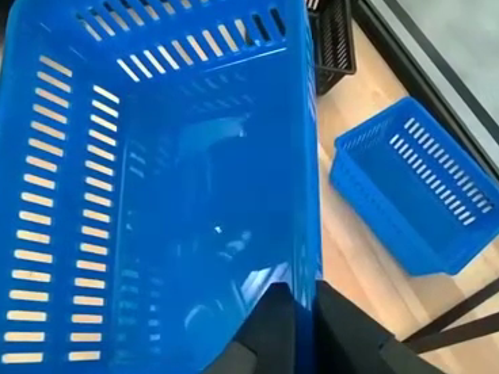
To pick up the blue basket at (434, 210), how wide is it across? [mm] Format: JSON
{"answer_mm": 161}

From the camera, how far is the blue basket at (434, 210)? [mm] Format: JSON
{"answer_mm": 457}

